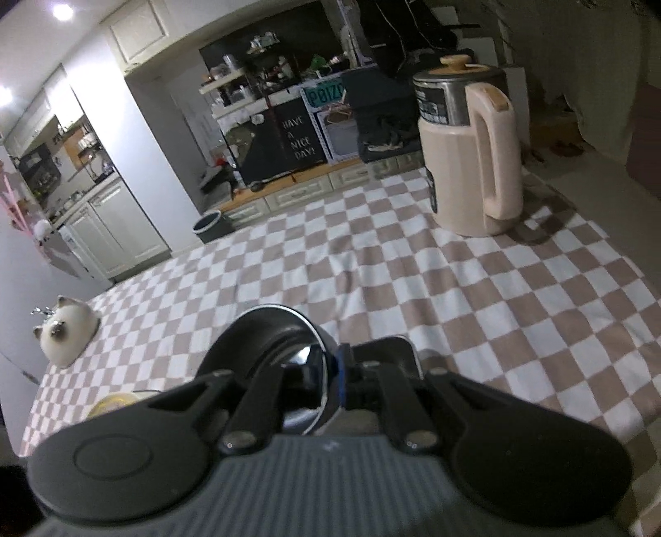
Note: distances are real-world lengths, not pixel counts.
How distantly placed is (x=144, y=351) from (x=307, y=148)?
169.0 cm

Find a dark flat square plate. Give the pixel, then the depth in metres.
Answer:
[397,351], 0.251 metres

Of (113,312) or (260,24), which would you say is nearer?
(113,312)

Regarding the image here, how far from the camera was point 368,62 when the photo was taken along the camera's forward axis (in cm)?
137.4

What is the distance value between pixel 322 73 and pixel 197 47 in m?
0.944

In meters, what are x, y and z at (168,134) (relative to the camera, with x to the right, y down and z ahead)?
(-1.121, -1.036, 1.744)

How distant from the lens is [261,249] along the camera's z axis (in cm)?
50.0

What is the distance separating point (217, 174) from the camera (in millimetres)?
2071

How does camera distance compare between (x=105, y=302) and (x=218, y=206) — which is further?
(x=218, y=206)

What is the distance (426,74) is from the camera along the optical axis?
274mm

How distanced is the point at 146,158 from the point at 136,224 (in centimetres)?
57.8

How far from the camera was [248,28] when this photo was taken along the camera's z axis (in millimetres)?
1400

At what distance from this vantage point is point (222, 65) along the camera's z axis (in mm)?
1485

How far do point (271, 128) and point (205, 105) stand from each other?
2.156 ft

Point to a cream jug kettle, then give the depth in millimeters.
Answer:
[467, 165], 300 millimeters

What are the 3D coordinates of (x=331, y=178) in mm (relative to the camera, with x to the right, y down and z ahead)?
(1, -675, 1886)

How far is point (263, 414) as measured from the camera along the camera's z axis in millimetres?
67

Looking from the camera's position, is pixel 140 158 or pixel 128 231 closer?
pixel 140 158

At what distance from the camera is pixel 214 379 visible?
0.278 feet
